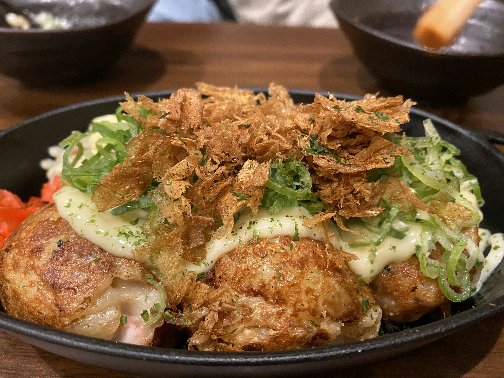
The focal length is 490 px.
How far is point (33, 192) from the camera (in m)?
0.157
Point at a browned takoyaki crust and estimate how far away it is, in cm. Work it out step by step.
Position in the image: (280, 300)
Edge pixels: (176, 315), (370, 292)
Apparent span = √((370 - 176)² + (315 - 292)²) = 195 px
Physical span ≈ 4.3 cm
Distance = focal length × physical span / apparent span = 490 × 4.3 / 195 = 10.8 cm
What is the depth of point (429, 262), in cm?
11.6
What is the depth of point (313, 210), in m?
0.119
